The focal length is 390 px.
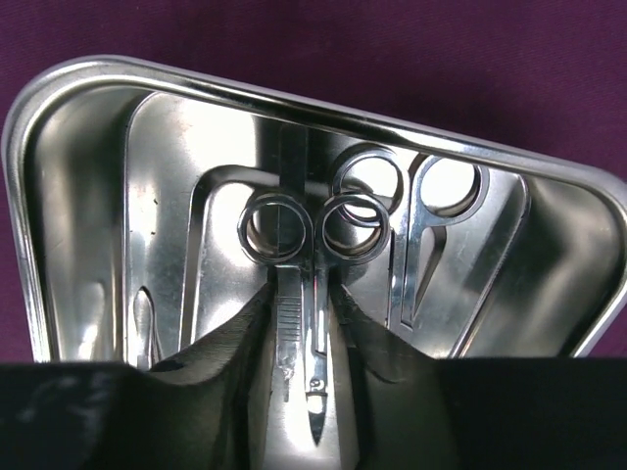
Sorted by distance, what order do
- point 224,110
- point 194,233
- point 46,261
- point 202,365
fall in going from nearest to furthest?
point 202,365
point 46,261
point 224,110
point 194,233

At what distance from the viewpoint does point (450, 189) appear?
134 mm

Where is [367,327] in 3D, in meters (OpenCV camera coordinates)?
(0.014, 0.023, 0.099)

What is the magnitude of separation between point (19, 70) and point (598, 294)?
0.184 metres

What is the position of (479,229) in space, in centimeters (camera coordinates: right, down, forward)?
(6.2, -0.3, 14.2)

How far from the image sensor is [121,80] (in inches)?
3.03

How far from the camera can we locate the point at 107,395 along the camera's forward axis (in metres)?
0.032

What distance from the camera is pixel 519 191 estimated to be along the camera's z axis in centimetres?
13.4

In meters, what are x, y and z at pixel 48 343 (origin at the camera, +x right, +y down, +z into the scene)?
(-0.078, 0.031, 0.111)

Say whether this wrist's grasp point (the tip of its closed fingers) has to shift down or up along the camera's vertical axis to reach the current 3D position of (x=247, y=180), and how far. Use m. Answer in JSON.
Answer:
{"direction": "up", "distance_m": 0.040}

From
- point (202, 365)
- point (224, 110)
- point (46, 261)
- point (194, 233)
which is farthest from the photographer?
point (194, 233)

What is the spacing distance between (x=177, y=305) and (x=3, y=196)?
0.241ft

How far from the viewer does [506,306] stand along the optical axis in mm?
149

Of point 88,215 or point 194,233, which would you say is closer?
point 88,215

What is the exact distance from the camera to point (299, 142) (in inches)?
4.90

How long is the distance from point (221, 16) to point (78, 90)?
5.1 centimetres

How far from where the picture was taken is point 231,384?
0.061 meters

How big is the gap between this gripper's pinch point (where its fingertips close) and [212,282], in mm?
37

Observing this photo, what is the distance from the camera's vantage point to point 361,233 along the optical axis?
0.140m

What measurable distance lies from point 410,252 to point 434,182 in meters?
0.028

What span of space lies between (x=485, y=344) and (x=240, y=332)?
112mm

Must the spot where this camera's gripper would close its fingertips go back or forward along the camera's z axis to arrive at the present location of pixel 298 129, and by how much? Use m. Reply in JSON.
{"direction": "back", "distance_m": 0.027}

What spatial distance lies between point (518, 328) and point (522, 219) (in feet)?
0.133

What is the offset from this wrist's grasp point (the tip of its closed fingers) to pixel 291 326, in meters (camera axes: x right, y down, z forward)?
(-0.005, 0.016, 0.009)

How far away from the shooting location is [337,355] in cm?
11.2

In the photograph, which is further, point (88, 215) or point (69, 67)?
point (88, 215)

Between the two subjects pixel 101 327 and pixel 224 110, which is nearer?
pixel 224 110
